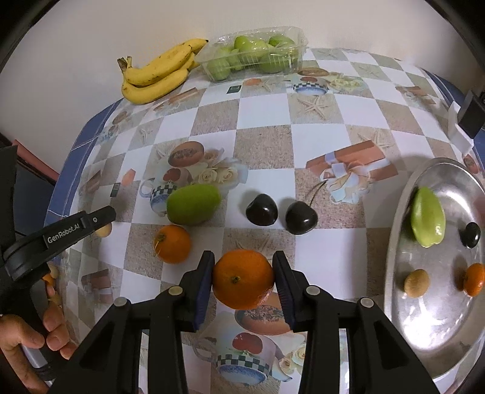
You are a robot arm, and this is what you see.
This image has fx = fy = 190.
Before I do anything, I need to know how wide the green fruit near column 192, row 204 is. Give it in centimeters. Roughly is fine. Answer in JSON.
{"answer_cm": 5}

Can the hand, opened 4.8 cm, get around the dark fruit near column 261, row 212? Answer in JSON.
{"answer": true}

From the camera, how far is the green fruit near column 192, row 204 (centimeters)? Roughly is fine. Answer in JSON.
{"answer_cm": 16}

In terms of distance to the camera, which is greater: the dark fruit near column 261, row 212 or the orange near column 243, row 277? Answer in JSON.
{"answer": "dark fruit"}

